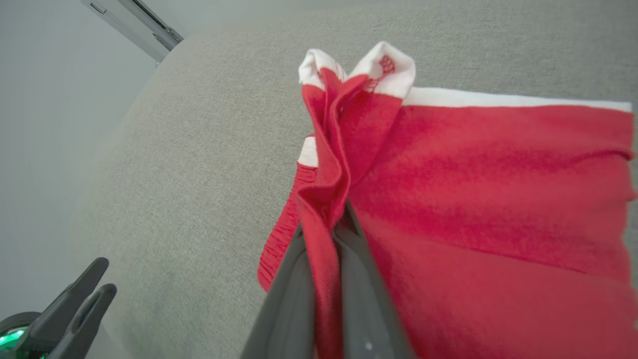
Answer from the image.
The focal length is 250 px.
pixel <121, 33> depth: 0.714 m
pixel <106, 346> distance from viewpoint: 0.250 m
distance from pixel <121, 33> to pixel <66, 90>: 0.235 m
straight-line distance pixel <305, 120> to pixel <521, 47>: 0.184 m
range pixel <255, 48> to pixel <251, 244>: 0.268 m
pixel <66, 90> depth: 0.637 m
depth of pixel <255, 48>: 0.332 m
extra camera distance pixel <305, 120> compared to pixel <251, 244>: 0.031 m
